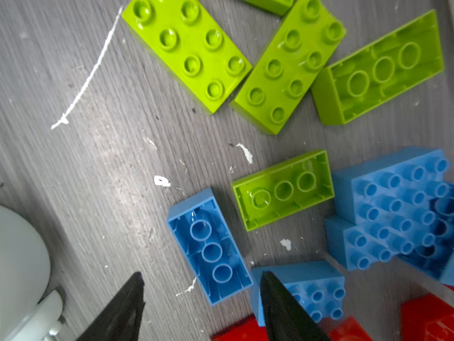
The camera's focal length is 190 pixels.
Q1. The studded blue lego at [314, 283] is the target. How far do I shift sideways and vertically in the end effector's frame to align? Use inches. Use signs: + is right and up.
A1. [3.1, -1.5]

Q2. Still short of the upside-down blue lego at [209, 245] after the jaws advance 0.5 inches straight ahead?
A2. yep

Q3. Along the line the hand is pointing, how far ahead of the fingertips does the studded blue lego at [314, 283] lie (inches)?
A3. 1.0

